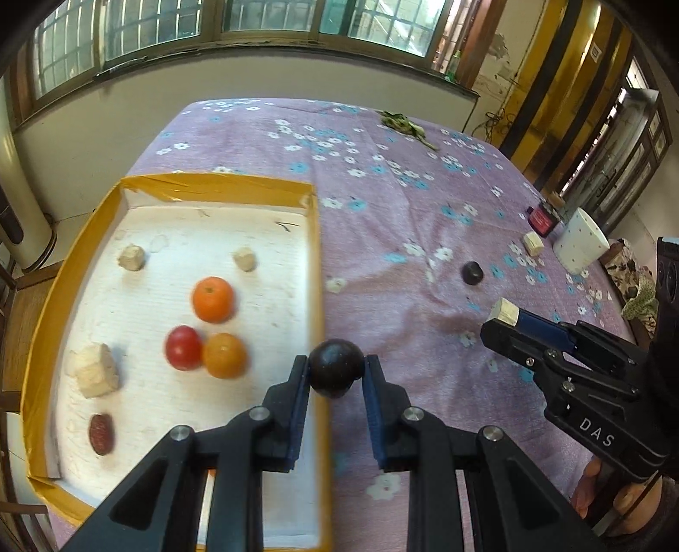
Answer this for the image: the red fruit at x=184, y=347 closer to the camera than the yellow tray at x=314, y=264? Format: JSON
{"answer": true}
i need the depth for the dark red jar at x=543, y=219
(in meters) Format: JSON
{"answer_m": 0.397}
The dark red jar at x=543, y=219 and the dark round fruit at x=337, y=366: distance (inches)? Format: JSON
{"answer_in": 20.3}
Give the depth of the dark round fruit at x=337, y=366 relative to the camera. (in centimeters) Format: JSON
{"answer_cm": 10.7}
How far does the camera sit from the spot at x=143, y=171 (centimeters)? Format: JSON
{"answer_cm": 28.9}
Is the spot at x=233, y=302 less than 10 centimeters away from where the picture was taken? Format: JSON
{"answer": false}
